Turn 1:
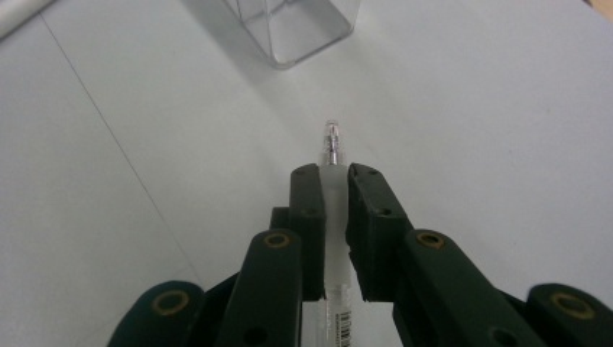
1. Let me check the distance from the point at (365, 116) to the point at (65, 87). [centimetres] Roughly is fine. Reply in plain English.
They're about 17 cm apart.
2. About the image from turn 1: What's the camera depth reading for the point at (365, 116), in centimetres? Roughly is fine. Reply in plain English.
18 cm, roughly.
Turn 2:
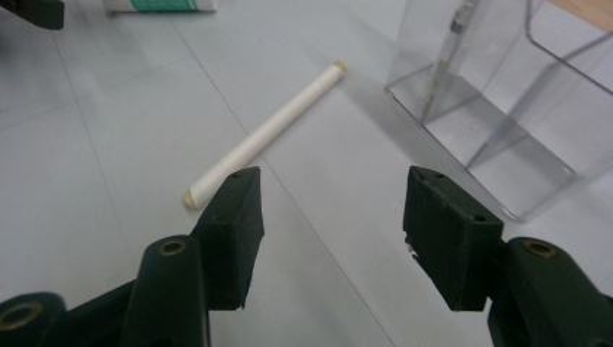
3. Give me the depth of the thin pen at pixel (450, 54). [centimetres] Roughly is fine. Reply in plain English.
Looks like 17 cm.
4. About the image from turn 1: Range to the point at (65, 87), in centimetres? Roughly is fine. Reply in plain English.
Estimated at 18 cm.
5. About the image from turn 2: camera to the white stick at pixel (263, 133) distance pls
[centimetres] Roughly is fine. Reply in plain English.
About 20 cm.
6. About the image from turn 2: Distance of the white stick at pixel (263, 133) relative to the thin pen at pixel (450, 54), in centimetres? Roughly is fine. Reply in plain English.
Close to 11 cm.
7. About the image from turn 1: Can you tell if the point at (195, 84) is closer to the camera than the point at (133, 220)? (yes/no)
no
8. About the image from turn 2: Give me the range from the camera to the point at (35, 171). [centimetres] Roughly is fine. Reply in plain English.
It's about 20 cm away.
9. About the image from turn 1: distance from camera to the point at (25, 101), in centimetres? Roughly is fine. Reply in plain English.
Approximately 18 cm.
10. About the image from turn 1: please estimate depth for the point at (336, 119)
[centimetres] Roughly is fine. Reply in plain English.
It's 18 cm away.
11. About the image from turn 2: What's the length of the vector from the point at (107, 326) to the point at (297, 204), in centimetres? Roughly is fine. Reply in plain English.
13 cm or so.
